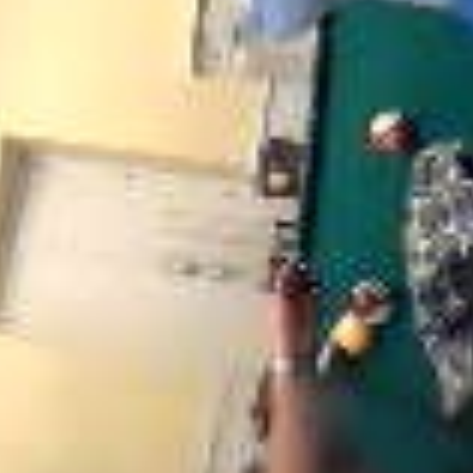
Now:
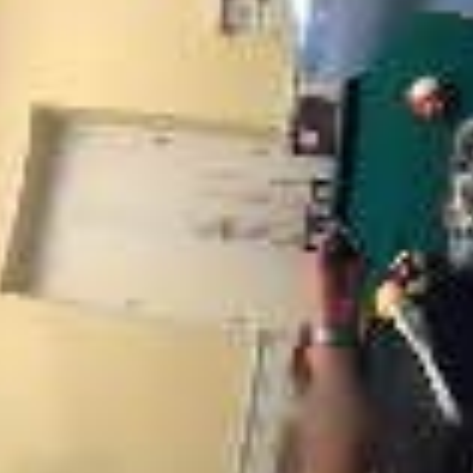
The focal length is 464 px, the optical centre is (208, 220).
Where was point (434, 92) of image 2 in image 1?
[394, 127]
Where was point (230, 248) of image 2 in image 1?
[192, 289]
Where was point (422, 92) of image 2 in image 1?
[382, 128]
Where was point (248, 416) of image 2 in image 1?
[205, 462]
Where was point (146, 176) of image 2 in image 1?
[112, 214]
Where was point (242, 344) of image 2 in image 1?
[201, 387]
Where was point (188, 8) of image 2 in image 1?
[160, 51]
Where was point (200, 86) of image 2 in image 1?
[169, 127]
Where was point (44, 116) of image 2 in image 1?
[12, 150]
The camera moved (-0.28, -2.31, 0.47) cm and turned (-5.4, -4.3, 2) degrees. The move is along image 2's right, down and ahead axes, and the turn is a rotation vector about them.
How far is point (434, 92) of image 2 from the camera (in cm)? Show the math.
Match in image 1: (394, 127)
Lens distortion: too large to triangulate
Depth: about 53.3 cm
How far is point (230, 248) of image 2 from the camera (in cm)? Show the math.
Match in image 1: (192, 289)
Lens distortion: small
With the camera's turn undone = (192, 289) rotated by (5.4, 4.3, -2) degrees = (228, 245)
Shift in y = 245 - 248 = -3 px, too small to triangulate
Depth: about 330.6 cm
